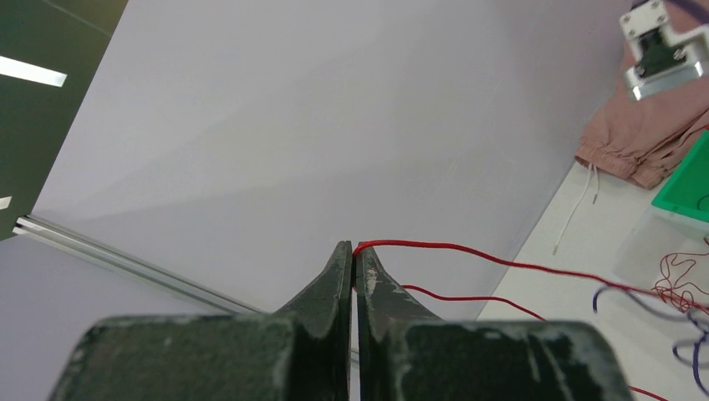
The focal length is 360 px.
Measured from the camera, point (416, 272) is 32.3 in away.
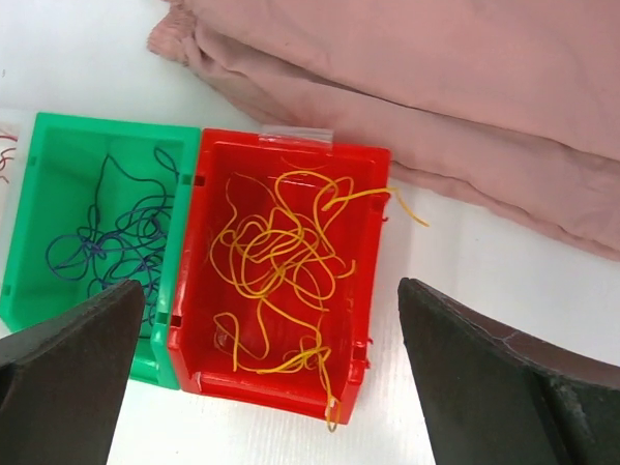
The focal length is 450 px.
Measured from the camera, point (158, 142) is 11.5 in away.
